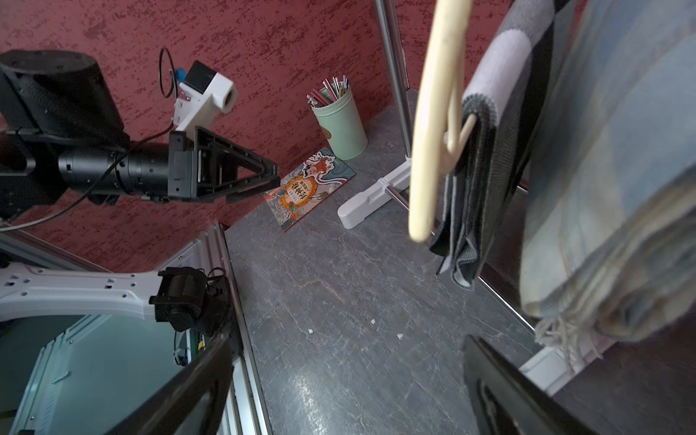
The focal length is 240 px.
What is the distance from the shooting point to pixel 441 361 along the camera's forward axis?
1.107 ft

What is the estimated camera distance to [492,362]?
0.079m

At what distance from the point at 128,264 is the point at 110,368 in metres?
0.245

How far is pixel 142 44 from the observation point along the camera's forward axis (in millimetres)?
487

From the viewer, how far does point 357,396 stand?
349 millimetres

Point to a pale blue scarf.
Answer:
(610, 189)

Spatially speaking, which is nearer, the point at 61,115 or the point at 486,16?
the point at 61,115

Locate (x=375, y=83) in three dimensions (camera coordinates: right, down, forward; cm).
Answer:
(10.1, -38.8, 78.5)

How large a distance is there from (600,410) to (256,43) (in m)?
0.815

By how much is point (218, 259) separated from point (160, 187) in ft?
1.412

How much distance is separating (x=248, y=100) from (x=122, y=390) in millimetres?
666

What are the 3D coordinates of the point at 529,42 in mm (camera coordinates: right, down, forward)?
(108, -92, 142)

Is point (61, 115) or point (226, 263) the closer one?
point (61, 115)

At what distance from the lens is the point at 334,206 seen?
60.0cm

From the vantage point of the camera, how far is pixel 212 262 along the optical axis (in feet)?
2.120

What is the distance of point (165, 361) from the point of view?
0.513m

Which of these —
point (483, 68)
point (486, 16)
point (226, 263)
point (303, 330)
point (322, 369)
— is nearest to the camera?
point (483, 68)

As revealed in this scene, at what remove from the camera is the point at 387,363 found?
35.8cm
